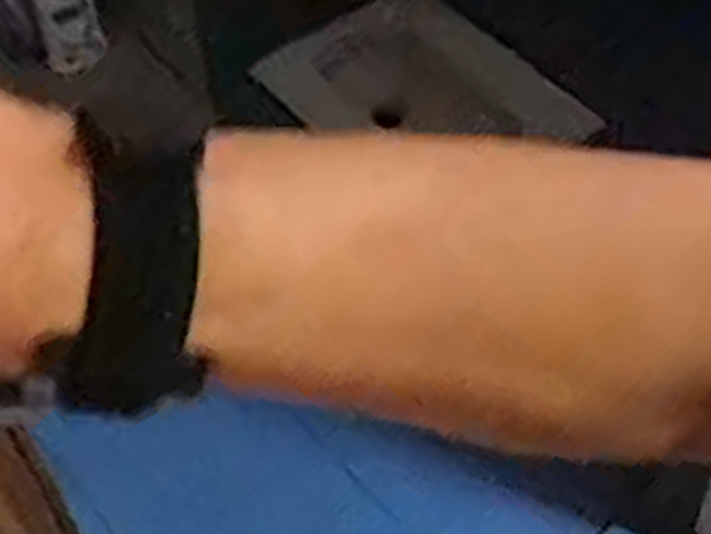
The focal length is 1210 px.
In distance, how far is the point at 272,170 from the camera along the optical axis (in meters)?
0.277

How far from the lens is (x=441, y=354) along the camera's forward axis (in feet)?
0.910

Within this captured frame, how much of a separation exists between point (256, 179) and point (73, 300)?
0.047 meters

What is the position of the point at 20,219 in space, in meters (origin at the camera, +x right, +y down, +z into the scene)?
(-0.067, -0.009, 0.256)

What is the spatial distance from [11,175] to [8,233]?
14 mm

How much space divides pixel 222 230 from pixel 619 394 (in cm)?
10.1

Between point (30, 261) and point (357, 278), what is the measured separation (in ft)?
0.222

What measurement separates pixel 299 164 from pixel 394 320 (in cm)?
4.2

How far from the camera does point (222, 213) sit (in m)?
0.265

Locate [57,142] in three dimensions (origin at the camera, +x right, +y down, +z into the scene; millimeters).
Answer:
(-63, -26, 270)

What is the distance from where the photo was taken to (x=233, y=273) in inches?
10.35

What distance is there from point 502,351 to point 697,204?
6.5cm

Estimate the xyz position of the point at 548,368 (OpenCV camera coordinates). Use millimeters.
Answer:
(46, 24, 282)

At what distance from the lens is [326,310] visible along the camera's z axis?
0.269 meters

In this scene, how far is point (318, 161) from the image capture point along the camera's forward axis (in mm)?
282

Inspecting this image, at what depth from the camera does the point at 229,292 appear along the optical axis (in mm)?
264

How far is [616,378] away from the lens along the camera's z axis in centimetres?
28.3

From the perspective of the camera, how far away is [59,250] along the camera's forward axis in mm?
255
